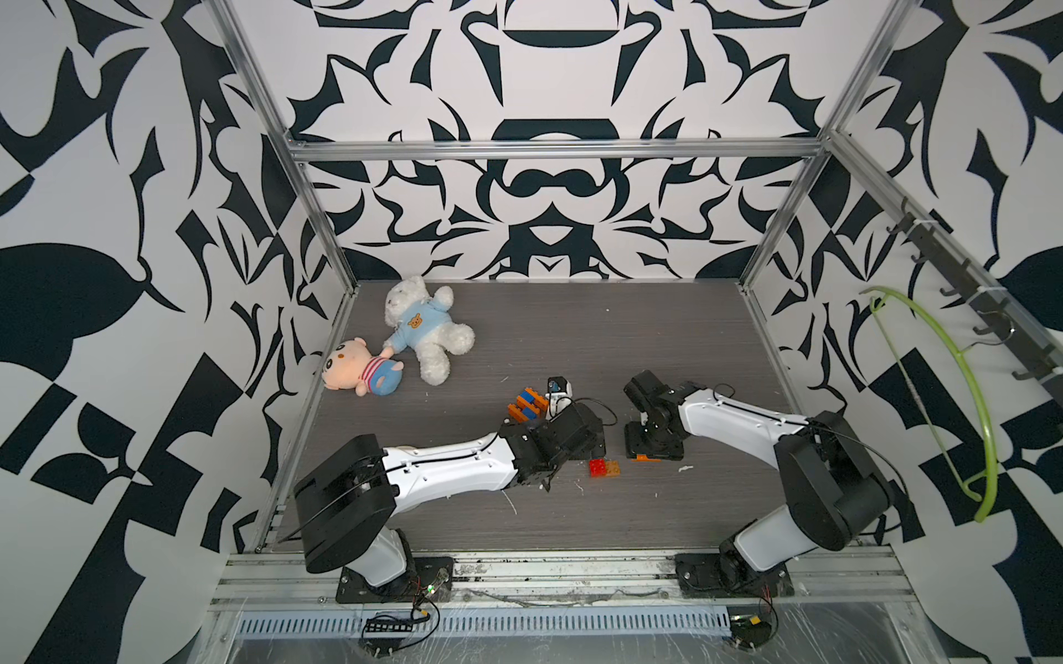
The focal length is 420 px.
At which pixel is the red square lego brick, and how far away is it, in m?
(598, 467), 0.857 m
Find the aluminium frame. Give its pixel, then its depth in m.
(867, 576), 0.773 m
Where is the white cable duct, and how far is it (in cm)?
(347, 622), 71.3 cm
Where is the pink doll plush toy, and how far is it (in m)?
(351, 365), 0.947 m
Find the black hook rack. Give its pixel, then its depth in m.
(1039, 363), 0.515 m
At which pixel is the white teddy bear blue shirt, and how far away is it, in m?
(421, 320), 1.024 m
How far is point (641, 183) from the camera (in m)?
1.044
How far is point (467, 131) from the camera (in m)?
0.931
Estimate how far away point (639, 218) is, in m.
1.127
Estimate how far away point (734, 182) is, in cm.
104.0
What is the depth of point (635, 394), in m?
0.772
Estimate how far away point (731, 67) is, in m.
0.836
